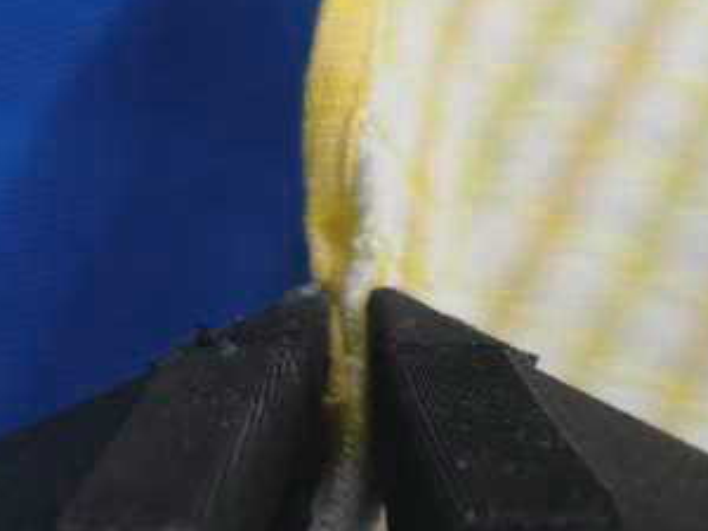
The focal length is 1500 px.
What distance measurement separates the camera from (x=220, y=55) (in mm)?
210

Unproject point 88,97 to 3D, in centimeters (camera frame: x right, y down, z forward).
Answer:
(-3.7, -2.3, 20.7)

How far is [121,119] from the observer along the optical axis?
206 mm

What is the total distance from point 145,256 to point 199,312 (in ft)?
0.04

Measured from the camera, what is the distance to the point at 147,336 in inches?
7.73

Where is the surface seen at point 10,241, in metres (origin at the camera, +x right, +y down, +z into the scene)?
(-0.046, -0.003, 0.200)

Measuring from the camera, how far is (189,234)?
0.660 ft

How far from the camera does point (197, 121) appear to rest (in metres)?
0.21

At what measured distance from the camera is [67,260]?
0.20 metres

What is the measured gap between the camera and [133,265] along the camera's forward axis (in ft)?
0.66

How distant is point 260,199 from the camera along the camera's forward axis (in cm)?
20.3

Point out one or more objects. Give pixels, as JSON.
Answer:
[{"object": "yellow hem", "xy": [341, 232]}]
